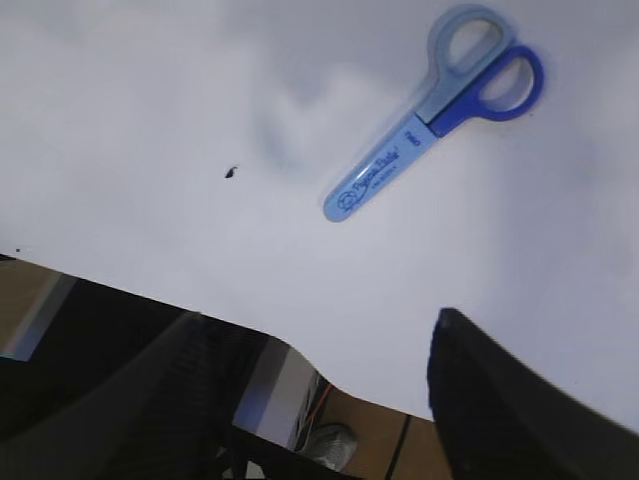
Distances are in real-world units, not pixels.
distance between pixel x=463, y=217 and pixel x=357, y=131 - 7 cm
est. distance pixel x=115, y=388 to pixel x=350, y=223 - 19 cm
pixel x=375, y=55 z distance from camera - 23 cm
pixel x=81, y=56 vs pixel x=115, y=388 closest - Pixel x=115, y=388
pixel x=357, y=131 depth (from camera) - 24 cm
